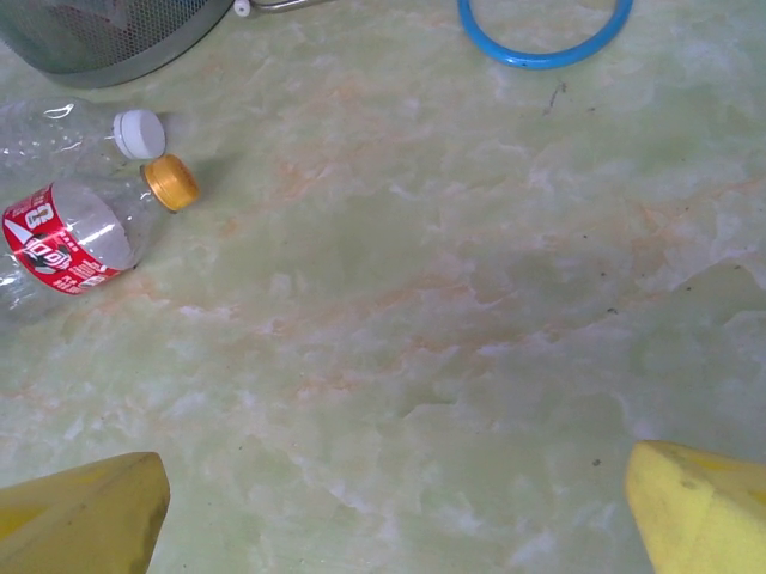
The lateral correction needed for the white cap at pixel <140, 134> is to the left.
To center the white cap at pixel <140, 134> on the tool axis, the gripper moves 0.163 m to the left and 0.037 m up.
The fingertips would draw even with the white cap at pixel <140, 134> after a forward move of 0.247 m.
